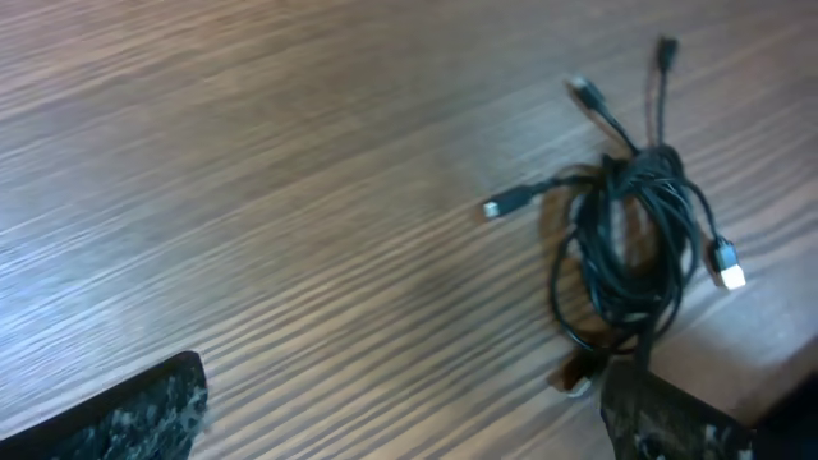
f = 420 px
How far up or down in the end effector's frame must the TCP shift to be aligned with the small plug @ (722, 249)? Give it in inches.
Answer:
Move 2.5in down.
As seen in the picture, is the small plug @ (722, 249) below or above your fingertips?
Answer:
In the picture, the small plug @ (722, 249) is above the fingertips.
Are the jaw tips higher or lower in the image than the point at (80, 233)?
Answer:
In the image, the jaw tips appear lower than the point at (80, 233).
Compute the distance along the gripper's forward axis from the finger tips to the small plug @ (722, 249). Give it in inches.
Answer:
Roughly 6.9in ahead of the tips.
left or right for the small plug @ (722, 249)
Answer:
Pretty sure it's right.
